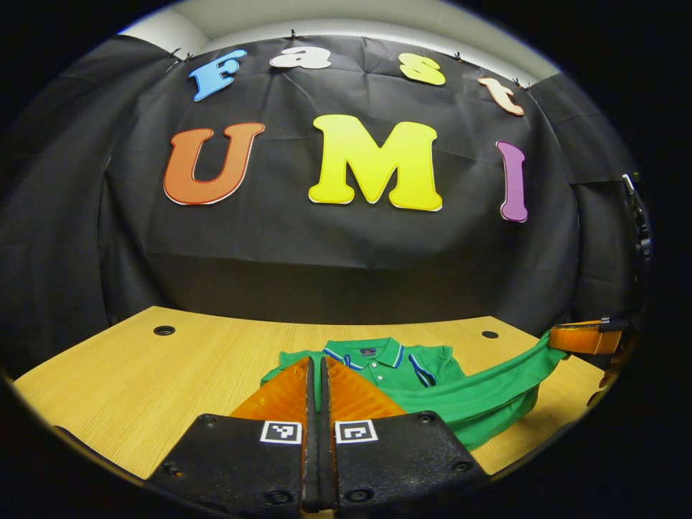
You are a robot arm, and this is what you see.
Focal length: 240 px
[request] The green polo shirt near column 430, row 393 and the surface at column 418, row 179: which one is nearer to the camera?
[reply] The green polo shirt near column 430, row 393
[request] which is nearer, the wooden table near column 148, row 374 or the surface at column 339, row 277
[reply] The wooden table near column 148, row 374
[request] Find the depth of the surface at column 496, row 187.
[reply] 54.6 cm
[request] Quick one: depth of the surface at column 396, row 202?
[reply] 54.0 cm
[request] How far off is the surface at column 343, row 245 from whoever took this picture?
[reply] 53.4 cm
[request] Range to the surface at column 369, row 284?
[reply] 55.2 cm
[request] I want to know how far the surface at column 200, row 299 is from the camera.
[reply] 50.9 cm
[request] Length of the straight line joining the green polo shirt near column 430, row 393 and the wooden table near column 148, row 374?
[reply] 43.1 cm
